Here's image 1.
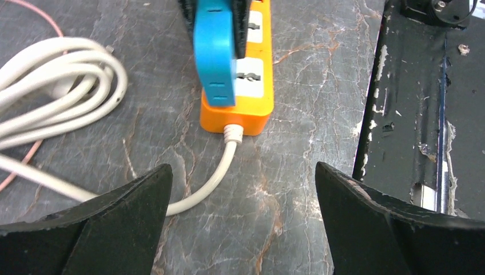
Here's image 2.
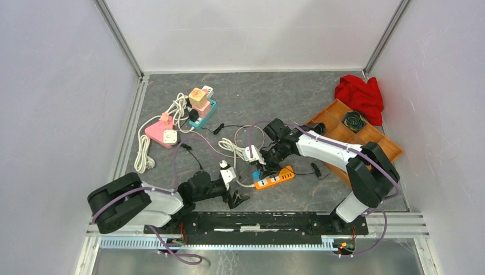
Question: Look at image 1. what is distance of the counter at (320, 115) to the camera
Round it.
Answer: about 0.21 m

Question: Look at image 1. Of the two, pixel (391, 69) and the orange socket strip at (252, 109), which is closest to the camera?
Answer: the orange socket strip at (252, 109)

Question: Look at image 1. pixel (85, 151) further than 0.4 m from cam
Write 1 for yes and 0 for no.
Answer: 0

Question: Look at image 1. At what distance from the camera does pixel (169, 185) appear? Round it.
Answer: about 0.14 m

